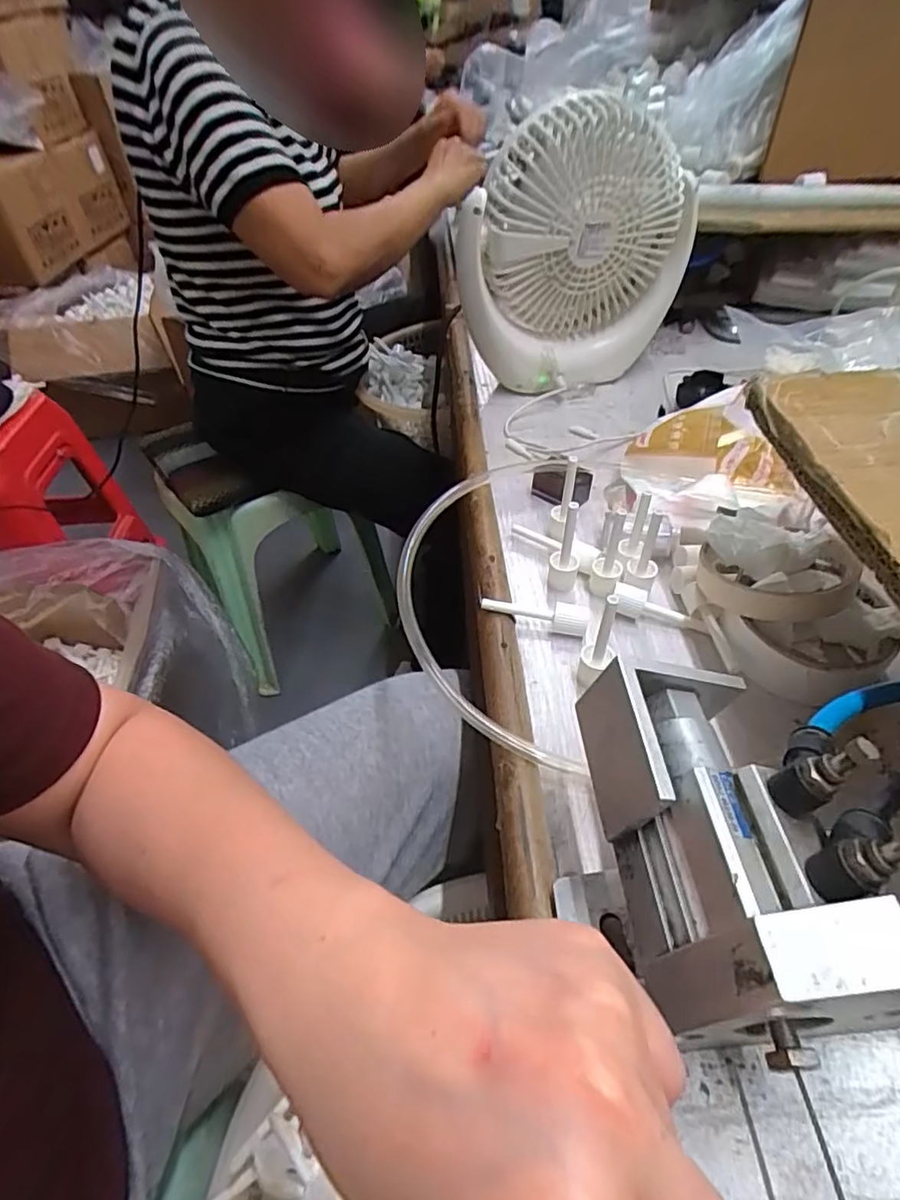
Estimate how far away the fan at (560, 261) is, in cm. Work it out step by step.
Endpoints: (574, 89), (574, 386)
Real size ≈ 25.6 cm
Apparent size = 386 − 89 = 297 px
Focal length ≈ 600 px
Depth = focal length × real size / apparent size = 600 × 25.6 / 297 = 51.7 cm
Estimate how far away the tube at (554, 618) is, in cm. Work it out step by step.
Endpoints: (480, 600), (587, 624)
Real size ≈ 6.8 cm
Apparent size = √((587 − 480)² + (624 − 600)²) = 110 px
Depth = focal length × real size / apparent size = 600 × 6.8 / 110 = 37.1 cm
